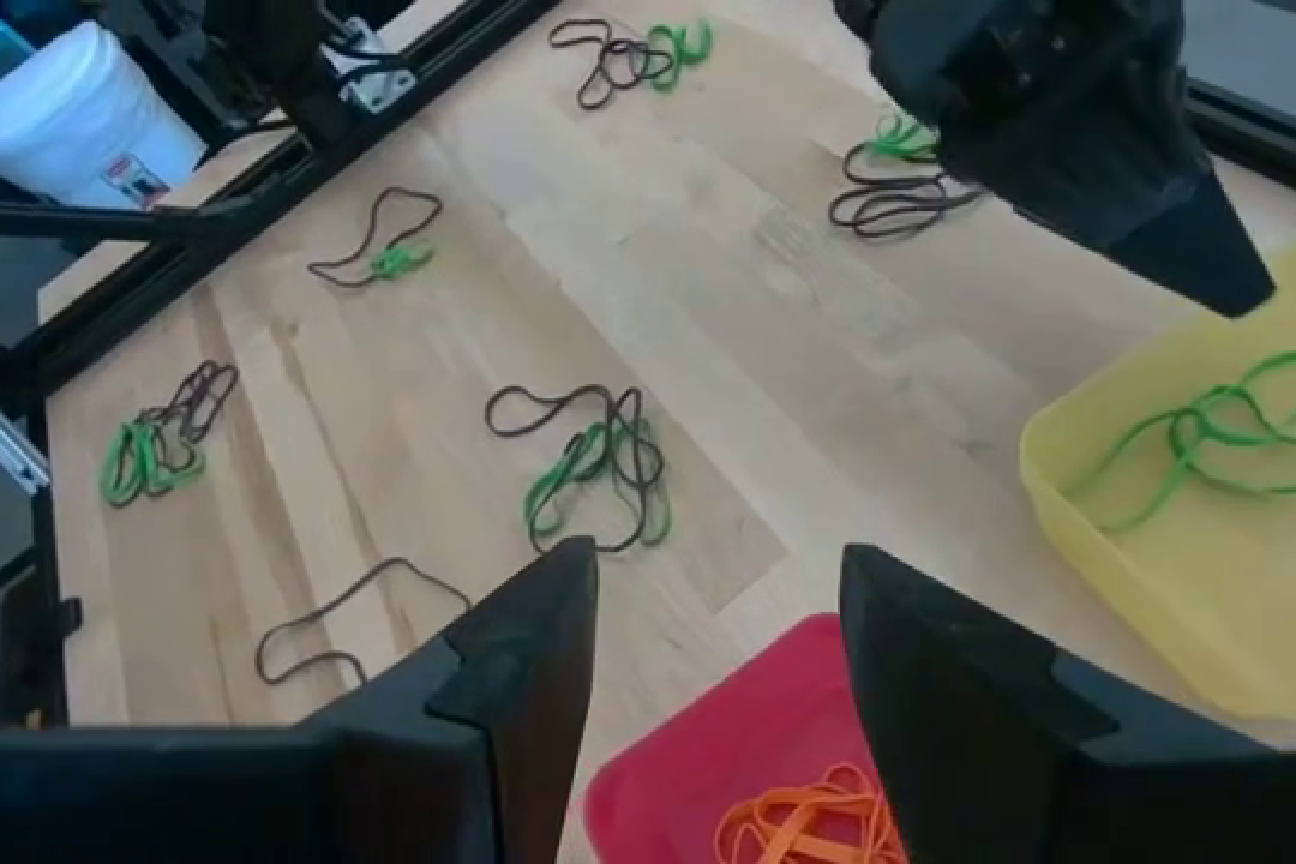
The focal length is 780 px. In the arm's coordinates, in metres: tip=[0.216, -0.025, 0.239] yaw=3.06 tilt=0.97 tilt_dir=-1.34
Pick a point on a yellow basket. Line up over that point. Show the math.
Yellow basket: pixel (1225, 553)
Where the gripper would land: (934, 781)
Gap right in the image ≈ 0.125 m
Gap up in the image ≈ 0.077 m
Image right, in the arm's axes = (cos(yaw), sin(yaw)) = (cos(3.06), sin(3.06)) = (-0.997, 0.082)
Image up, in the arm's axes = (-sin(yaw), cos(yaw)) = (-0.082, -0.997)
Move = gap right × image right + gap up × image up = 0.125 × (-0.997, 0.082) + 0.077 × (-0.082, -0.997) = (-0.131, -0.067) m
Goal = tip + move = (0.216, -0.025) + (-0.131, -0.067) = (0.085, -0.092) m
Distance to move = √((-0.131)² + (-0.067)²) = 0.147 m
Lined up to begin with (within 0.02 m)? 0.147 ≥ 0.02, so no
